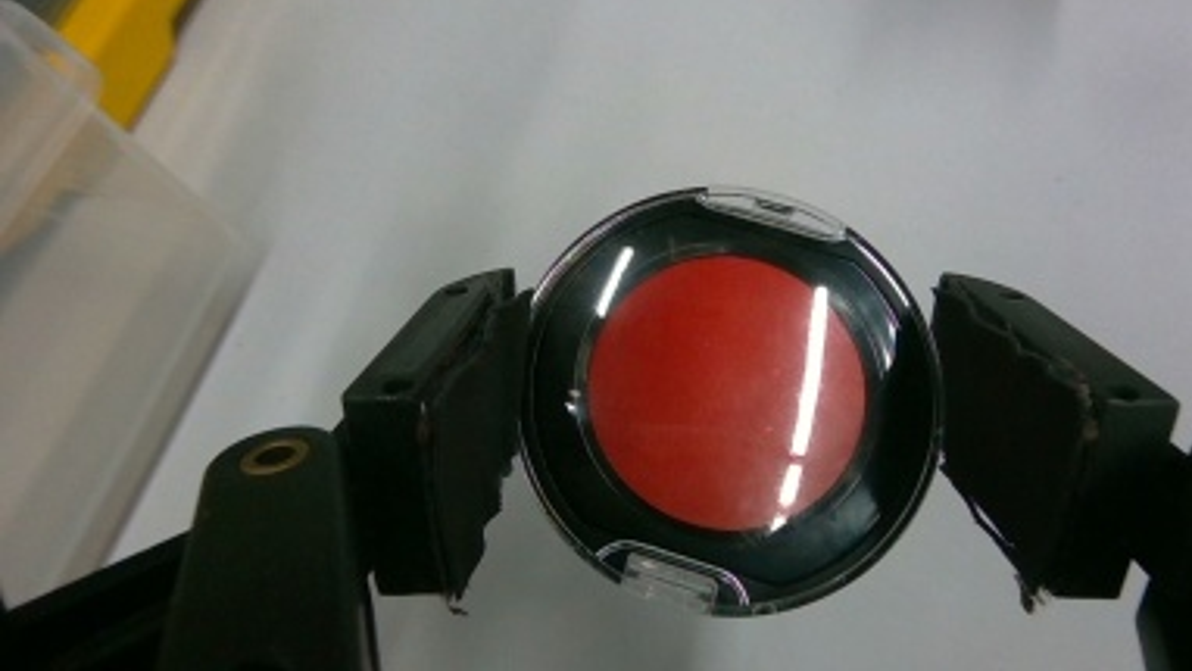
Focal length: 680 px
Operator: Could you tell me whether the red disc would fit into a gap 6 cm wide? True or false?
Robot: true
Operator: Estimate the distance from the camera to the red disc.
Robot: 8.7 cm
